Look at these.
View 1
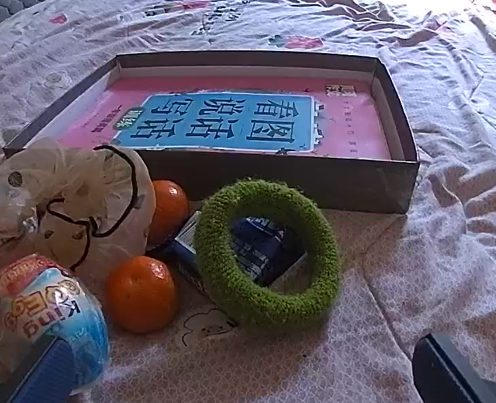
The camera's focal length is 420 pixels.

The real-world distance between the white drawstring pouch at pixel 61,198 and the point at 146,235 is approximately 50 mm.
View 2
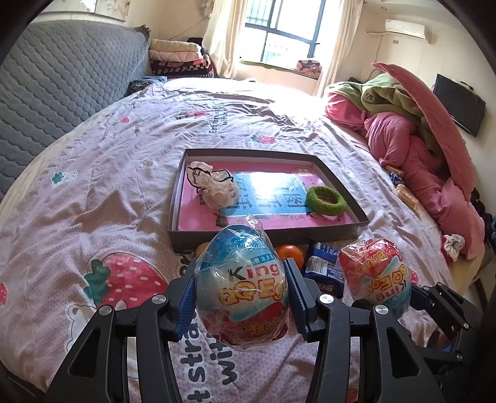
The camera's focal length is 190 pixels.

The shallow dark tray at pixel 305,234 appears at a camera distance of 247 mm.
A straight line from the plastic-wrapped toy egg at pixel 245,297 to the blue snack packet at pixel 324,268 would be 168 mm long.
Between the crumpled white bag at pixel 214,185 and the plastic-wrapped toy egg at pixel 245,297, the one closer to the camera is the plastic-wrapped toy egg.
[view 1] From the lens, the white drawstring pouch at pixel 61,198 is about 199 mm away.
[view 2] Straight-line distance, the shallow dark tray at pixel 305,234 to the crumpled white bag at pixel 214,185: 135 mm.
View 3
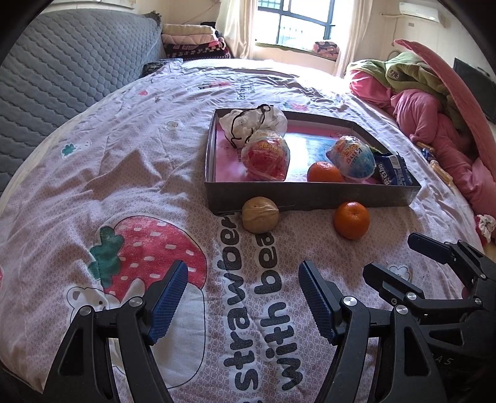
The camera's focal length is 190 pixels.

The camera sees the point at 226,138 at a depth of 284 mm.
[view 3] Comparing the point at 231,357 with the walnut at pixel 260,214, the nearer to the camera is the point at 231,357.
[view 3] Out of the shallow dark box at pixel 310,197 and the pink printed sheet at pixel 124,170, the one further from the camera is the pink printed sheet.
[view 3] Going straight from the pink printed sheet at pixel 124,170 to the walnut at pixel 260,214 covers 193 mm.
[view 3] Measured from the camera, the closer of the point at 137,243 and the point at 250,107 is the point at 137,243.
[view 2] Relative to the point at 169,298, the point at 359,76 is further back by 2173 mm.
